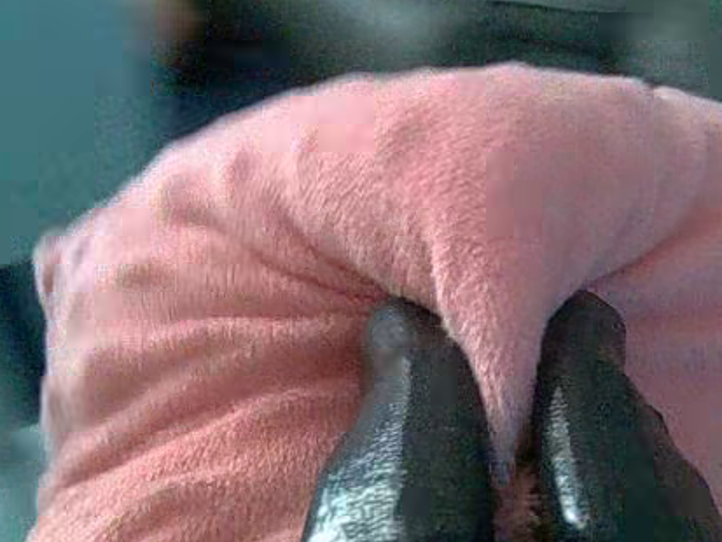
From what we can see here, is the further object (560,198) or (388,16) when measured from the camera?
(388,16)

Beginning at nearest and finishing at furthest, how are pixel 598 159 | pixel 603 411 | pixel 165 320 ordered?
1. pixel 603 411
2. pixel 598 159
3. pixel 165 320

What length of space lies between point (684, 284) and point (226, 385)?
0.070 m

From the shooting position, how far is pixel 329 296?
0.342 ft

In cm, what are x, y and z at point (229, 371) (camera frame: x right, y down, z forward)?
(-1.9, 1.5, 10.5)

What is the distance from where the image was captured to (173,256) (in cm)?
12.0

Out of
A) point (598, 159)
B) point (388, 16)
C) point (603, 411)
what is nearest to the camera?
point (603, 411)

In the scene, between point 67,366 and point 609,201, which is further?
point 67,366

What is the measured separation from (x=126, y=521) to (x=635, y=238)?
0.076m

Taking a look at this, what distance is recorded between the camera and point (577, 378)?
2.69 inches

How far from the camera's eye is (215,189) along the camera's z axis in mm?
120

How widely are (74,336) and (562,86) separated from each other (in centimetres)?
8.9

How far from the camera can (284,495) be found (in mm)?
89

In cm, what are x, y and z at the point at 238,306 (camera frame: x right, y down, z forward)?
(-1.8, 0.6, 11.1)

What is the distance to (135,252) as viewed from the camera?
0.127m

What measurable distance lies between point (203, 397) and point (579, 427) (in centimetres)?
5.9

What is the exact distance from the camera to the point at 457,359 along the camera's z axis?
0.074 metres

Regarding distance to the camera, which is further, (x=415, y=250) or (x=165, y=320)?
(x=165, y=320)

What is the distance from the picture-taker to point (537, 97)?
92 mm

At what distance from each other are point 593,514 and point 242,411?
5.5 centimetres

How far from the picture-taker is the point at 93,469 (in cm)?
10.4

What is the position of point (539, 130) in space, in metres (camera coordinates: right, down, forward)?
(0.022, -0.017, 0.087)
